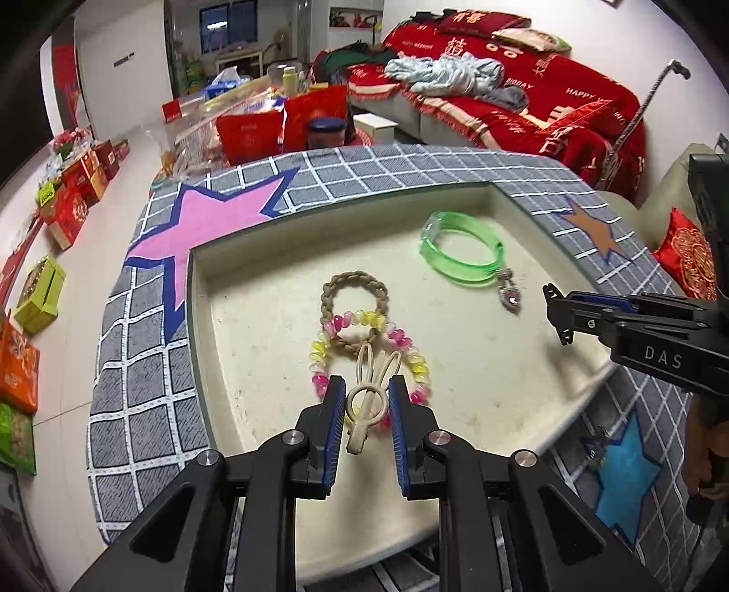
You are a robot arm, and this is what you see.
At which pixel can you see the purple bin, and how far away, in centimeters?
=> No purple bin in this image
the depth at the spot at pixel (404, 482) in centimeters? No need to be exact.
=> 6
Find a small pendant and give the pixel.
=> (510, 296)
